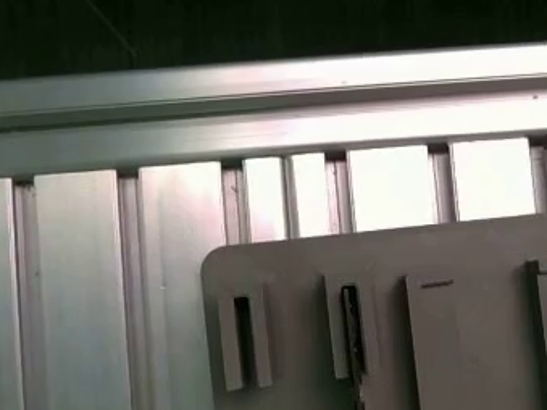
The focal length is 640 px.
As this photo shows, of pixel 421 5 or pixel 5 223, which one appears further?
pixel 421 5

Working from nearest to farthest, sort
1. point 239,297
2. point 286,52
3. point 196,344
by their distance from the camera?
point 239,297 < point 196,344 < point 286,52

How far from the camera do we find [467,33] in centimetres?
107.2

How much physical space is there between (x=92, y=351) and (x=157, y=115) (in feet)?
0.303

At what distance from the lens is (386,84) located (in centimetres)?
24.5

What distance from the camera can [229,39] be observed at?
1093 mm

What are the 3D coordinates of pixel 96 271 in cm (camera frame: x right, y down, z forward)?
(-6.5, 2.5, 24.3)

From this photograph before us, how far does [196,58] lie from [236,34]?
78 millimetres

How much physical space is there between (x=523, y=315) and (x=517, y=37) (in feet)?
3.139

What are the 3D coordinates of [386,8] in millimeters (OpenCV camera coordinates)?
(192, -329, 1087)

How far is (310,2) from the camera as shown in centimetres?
109.7

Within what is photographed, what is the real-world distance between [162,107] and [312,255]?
0.081 m

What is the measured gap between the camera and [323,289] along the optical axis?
231mm

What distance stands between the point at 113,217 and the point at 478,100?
0.480 ft

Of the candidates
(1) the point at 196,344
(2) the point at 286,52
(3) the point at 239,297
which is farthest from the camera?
(2) the point at 286,52

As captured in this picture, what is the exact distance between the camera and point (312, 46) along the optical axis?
1.083 metres

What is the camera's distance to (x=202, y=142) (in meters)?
0.249

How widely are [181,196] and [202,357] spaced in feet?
0.199

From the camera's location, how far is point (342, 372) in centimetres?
21.4

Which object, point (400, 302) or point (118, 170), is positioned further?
point (118, 170)

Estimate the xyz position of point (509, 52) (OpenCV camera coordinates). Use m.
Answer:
(0.091, -0.059, 0.244)

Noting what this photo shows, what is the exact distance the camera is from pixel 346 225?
0.242 m
